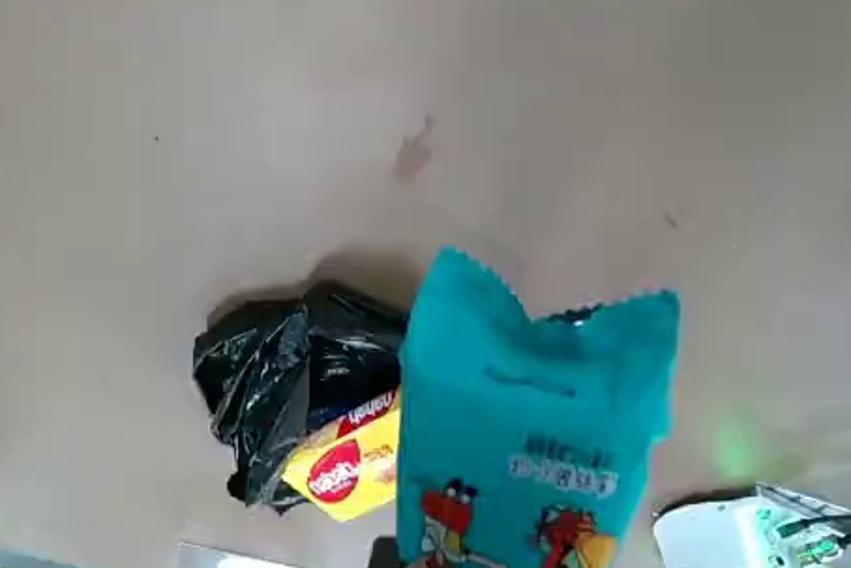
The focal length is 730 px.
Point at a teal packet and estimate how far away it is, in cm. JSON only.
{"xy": [533, 417], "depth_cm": 13.1}
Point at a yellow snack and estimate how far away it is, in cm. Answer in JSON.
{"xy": [345, 467], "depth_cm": 70.7}
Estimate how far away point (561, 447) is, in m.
0.131
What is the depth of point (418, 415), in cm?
13.7
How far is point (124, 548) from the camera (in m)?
1.132
